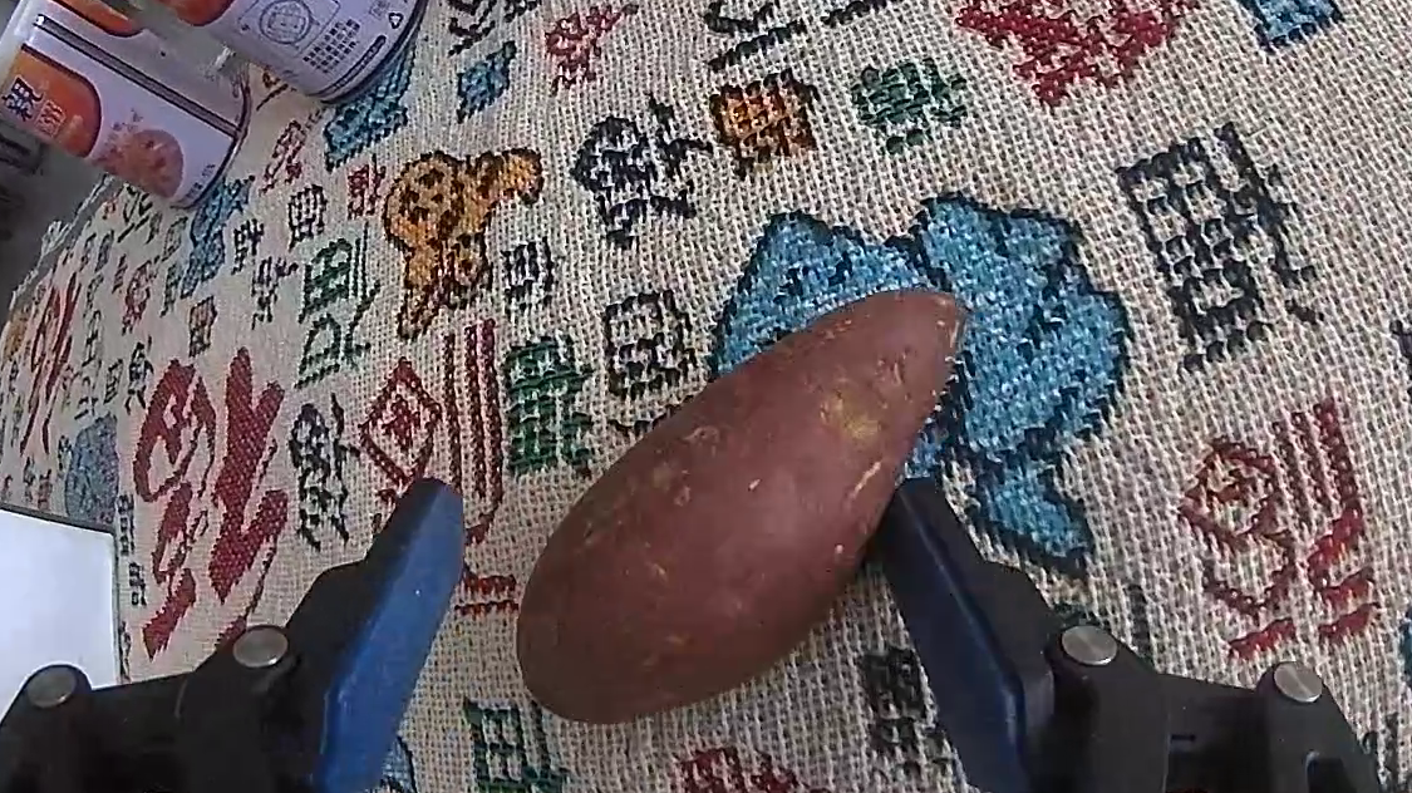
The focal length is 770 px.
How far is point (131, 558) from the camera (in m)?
0.244
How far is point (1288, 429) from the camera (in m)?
0.089
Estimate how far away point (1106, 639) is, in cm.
6.8
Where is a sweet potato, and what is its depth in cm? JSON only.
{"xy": [719, 536], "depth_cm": 9.6}
